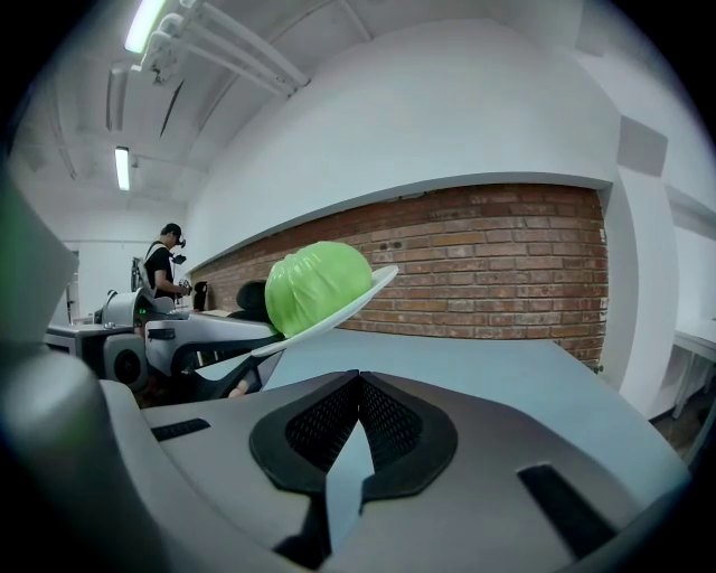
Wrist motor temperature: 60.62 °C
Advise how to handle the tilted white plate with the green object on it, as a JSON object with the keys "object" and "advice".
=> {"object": "white plate", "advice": "Level it slowly and keep a firm grip on the rim so the green object doesn't slide off."}
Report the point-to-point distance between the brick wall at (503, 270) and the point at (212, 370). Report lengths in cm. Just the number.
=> 114.4
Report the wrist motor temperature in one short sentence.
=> The wrist motor temperature is 60.62 °C.
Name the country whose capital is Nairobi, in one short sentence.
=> Nairobi is the capital of Kenya.
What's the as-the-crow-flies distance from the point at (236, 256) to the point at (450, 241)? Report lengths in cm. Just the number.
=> 187.3
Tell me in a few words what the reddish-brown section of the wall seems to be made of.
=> Bricks and mortar
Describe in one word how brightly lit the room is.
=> Bright
